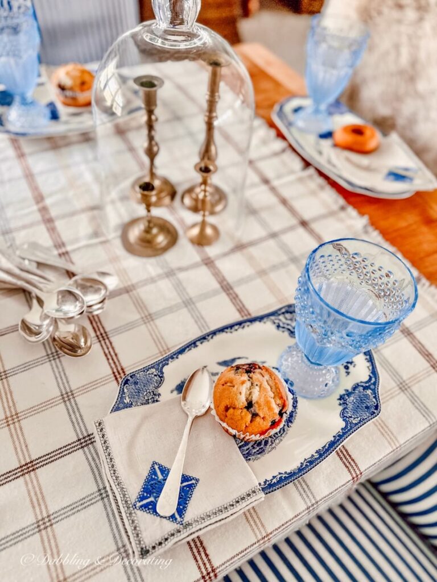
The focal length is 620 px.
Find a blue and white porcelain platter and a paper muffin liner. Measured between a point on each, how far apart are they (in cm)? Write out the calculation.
Blue and white porcelain platter: at (304, 414), depth ≈ 58.6 cm
Paper muffin liner: at (246, 434), depth ≈ 54.3 cm
Difference in the image plane ≈ 5.7 cm
Depth difference = 58.6 - 54.3 = 4.3 cm
Total distance = √(difference in the image plane² + depth difference²) = √(5.7² + 4.3²) = 7.1 cm
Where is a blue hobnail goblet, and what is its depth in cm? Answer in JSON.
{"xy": [344, 311], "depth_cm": 60.0}
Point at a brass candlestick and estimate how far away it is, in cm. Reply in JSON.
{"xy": [209, 144], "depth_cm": 74.6}
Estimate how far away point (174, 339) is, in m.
0.65
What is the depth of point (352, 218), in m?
0.82
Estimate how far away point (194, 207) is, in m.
0.81
